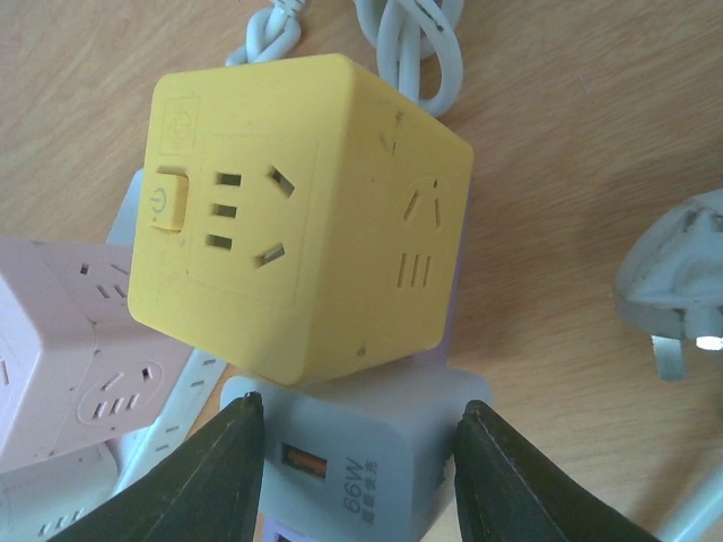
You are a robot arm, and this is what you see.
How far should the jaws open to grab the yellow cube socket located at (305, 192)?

roughly 7.6 centimetres

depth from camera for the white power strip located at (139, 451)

roughly 19.5 centimetres

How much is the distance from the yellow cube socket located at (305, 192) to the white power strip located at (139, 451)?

roughly 17.8 centimetres

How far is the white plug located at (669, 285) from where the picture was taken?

roughly 10.0 centimetres

